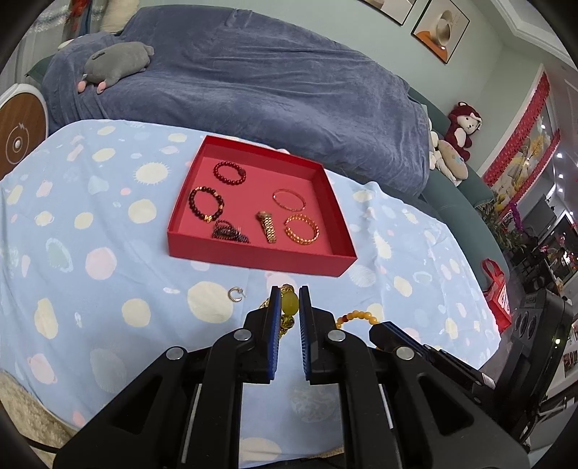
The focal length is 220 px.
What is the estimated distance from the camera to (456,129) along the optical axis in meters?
1.587

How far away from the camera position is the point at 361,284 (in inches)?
12.99

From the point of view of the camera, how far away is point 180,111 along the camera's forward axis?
72.2 cm

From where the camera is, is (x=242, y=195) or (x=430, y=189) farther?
(x=430, y=189)

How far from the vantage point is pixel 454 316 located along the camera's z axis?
1.202ft

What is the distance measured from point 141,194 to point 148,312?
7.40 inches

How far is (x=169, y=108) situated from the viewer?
70.1 cm

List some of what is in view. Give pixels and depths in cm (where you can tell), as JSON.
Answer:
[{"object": "yellow-green bracelet", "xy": [289, 304]}, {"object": "blue blanket", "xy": [274, 79], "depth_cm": 101.1}, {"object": "gold watch", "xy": [266, 227], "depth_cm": 32.7}, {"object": "orange bead bracelet", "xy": [356, 315]}, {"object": "red tray", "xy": [252, 256], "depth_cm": 25.9}, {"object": "grey plush", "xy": [119, 61]}]

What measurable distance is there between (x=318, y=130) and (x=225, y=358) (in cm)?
101.8

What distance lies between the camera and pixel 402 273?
1.281 ft

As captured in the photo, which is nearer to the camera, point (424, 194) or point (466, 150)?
point (424, 194)

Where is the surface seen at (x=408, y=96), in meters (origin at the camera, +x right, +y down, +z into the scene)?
(0.916, -1.069, 1.289)

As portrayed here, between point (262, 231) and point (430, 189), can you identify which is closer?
point (262, 231)

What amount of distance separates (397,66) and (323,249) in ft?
6.280

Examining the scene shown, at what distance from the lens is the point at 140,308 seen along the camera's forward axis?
189mm

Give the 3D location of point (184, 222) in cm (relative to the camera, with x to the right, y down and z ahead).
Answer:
(-14.6, -1.8, 28.5)

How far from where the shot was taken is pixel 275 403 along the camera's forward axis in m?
0.179

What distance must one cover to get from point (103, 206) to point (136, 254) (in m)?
0.108
